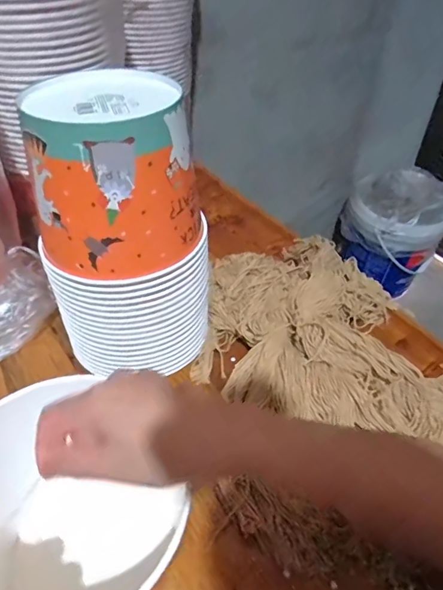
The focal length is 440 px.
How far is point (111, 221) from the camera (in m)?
0.360
